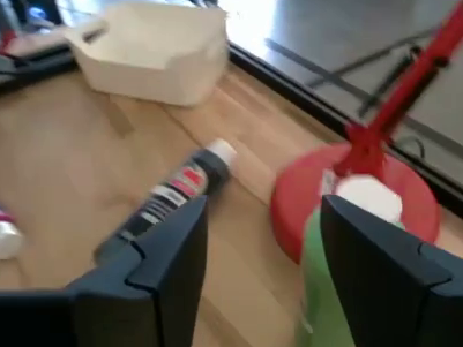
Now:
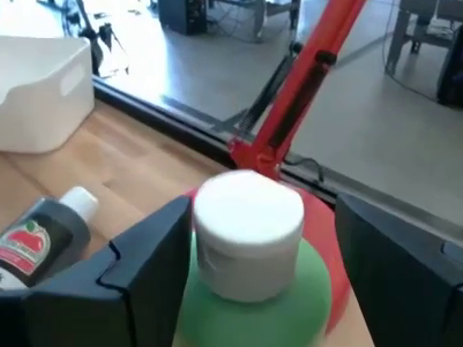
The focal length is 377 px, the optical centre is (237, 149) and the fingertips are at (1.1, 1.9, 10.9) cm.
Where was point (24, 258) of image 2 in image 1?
[192, 190]
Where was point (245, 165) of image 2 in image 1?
[357, 143]
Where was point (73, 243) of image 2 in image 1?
[221, 183]
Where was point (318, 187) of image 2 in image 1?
[418, 163]
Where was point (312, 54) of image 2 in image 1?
[430, 60]
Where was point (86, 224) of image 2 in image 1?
[228, 168]
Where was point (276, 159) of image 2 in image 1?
[385, 142]
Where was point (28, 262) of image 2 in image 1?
[194, 192]
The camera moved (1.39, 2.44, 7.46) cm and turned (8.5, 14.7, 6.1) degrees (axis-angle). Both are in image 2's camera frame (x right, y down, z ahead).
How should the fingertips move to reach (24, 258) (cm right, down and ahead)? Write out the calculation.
Match in image 1: (192, 190)
Lens distortion: small
With the camera's turn undone = (192, 190) rotated by (-8.5, -14.7, -6.1) degrees = (94, 263)
Parallax in x = 94 - 24 = 70 px
Pixels from centre = 94 - 237 = -143 px
Depth = (focal length * move right - pixels from centre * move ahead) / parallax = (377 * 1.39 - (-143) * 7.46) / 70 = (524.03 - (-1066.78)) / 70 = 1590.81 / 70 = 22.7 cm
Right of the camera ~ -12.9 cm
Down from the camera ~ 6.7 cm
Offset = (right, down, depth) - fingertips = (-12.9, 6.7, 22.7) - (1.1, 1.9, 10.9) = (-14.0, 4.8, 11.8) cm
Is that point where the fingertips would close? no
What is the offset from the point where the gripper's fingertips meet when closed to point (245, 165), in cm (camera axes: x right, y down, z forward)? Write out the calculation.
Match in image 1: (357, 143)
Lens distortion: small
With the camera's turn undone = (357, 143) rotated by (-8.5, -14.7, -6.1) degrees = (259, 191)
Parallax in y = 191 - 165 = 26 px
Pixels from centre = 191 - 149 = 42 px
Depth = (focal length * move down - pixels from centre * move ahead) / parallax = (377 * 2.44 - 42 * 7.46) / 26 = (919.88 - 313.32) / 26 = 606.56 / 26 = 23.3 cm
Right of the camera = (x - centre x) * depth / focal length = (245 - 237) * 23.3 / 377 = 0.5 cm
Down from the camera = (y - centre y) * depth / focal length = (165 - 149) * 23.3 / 377 = 1.0 cm
Offset = (right, down, depth) - fingertips = (0.5, 1.0, 23.3) - (1.1, 1.9, 10.9) = (-0.6, -0.9, 12.4) cm
Is that point where the fingertips would close? no
